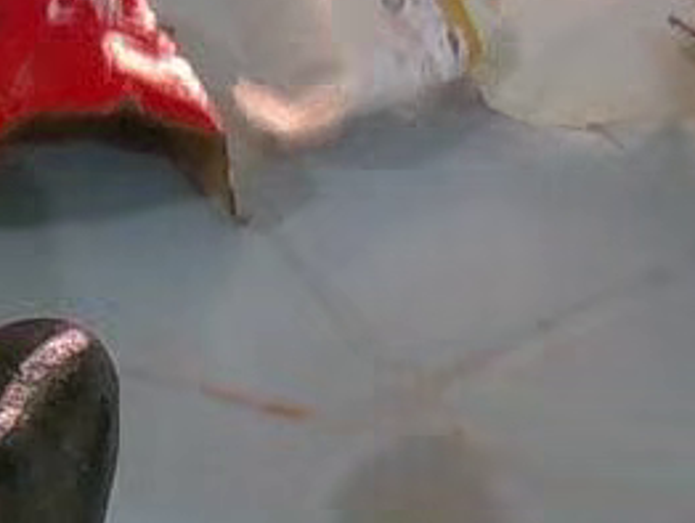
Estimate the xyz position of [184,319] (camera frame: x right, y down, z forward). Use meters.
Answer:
(-0.031, 0.011, 0.206)

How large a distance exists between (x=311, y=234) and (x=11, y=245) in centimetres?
6.3

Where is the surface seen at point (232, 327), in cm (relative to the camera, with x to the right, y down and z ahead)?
(-2.2, 1.3, 20.6)

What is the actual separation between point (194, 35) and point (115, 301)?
127 millimetres

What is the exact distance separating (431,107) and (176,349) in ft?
0.410

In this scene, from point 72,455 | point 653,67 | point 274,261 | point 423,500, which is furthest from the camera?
point 653,67

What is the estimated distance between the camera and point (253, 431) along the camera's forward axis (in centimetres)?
18.6

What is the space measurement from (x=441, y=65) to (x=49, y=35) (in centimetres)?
9.3

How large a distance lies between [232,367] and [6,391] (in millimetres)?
114

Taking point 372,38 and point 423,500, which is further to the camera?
point 372,38

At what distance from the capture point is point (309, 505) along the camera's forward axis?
0.174m

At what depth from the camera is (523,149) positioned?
28.4cm

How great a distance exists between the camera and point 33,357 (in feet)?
0.302

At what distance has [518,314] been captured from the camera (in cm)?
22.6

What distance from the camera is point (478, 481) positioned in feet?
0.606

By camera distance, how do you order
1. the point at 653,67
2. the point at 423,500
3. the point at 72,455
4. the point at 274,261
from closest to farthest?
the point at 72,455, the point at 423,500, the point at 274,261, the point at 653,67

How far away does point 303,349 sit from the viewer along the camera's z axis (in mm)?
205

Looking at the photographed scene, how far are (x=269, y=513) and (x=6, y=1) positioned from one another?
14.4 centimetres

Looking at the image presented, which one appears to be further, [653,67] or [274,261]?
[653,67]

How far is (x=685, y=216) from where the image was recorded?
0.889ft

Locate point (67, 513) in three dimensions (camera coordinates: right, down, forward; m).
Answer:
(-0.022, 0.020, 0.085)

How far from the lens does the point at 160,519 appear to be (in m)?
0.167
